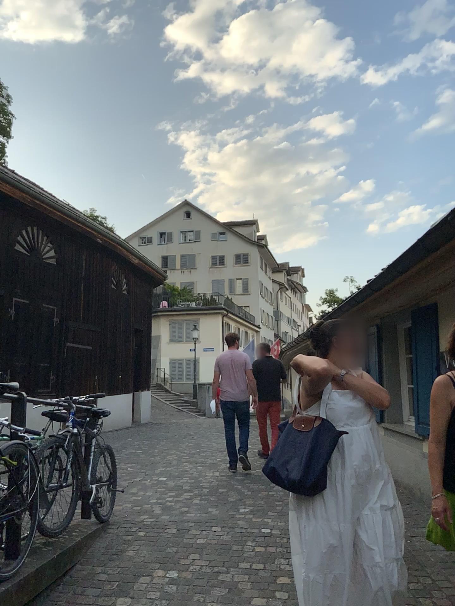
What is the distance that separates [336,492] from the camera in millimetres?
2273

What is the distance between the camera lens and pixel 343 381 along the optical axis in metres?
2.40

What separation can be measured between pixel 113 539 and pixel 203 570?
908mm

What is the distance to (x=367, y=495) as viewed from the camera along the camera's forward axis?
2.33 meters

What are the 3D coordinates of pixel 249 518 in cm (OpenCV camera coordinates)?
(18, 194, 453)

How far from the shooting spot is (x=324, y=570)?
2230 mm

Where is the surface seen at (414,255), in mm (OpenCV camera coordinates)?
(1550, -380, 4215)

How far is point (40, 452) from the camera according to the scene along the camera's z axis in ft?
11.0

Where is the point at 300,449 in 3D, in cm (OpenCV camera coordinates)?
(33, 67, 230)

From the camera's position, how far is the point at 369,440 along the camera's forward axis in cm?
239

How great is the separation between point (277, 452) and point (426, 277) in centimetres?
282

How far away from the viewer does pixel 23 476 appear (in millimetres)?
2982

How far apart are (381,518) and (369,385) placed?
0.60 m

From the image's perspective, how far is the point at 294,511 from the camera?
232cm

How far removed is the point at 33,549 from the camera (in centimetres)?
316
